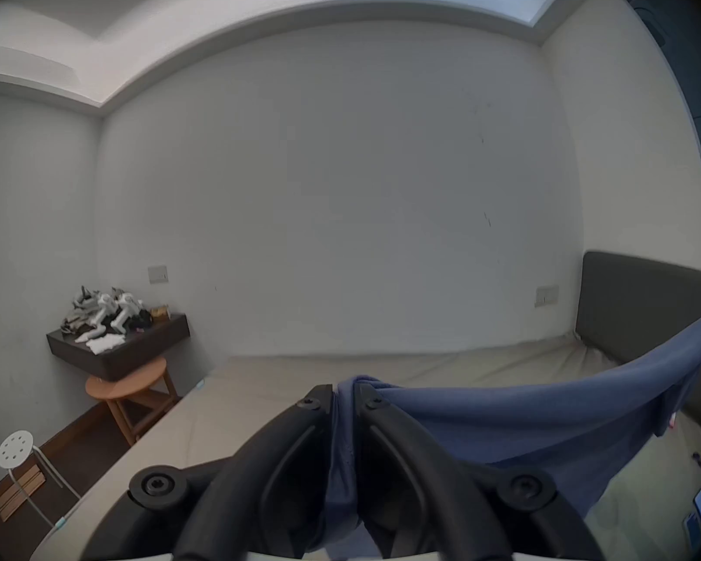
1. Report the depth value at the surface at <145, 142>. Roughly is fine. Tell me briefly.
The camera sees the surface at <145, 142> at a depth of 41 inches.
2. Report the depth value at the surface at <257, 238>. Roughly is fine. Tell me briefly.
The camera sees the surface at <257, 238> at a depth of 43 inches.
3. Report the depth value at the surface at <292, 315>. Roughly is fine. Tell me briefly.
The camera sees the surface at <292, 315> at a depth of 46 inches.
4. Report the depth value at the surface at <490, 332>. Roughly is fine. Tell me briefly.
The camera sees the surface at <490, 332> at a depth of 44 inches.
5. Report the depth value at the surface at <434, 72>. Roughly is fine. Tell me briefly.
The camera sees the surface at <434, 72> at a depth of 35 inches.
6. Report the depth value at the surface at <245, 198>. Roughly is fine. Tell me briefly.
The camera sees the surface at <245, 198> at a depth of 42 inches.
